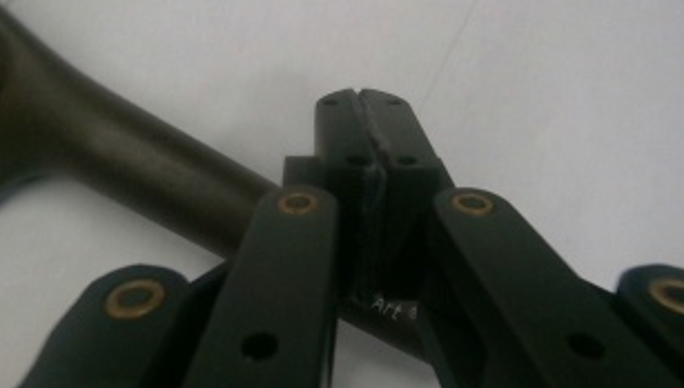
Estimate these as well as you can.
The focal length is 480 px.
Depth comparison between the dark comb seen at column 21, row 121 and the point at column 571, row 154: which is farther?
The point at column 571, row 154, I'd say.
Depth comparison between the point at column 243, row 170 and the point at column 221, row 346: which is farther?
The point at column 243, row 170, I'd say.
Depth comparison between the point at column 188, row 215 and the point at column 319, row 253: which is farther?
The point at column 188, row 215, I'd say.
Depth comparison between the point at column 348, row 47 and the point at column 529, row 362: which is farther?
The point at column 348, row 47, I'd say.
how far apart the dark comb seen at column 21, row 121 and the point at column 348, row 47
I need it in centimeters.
Around 7.6 cm.
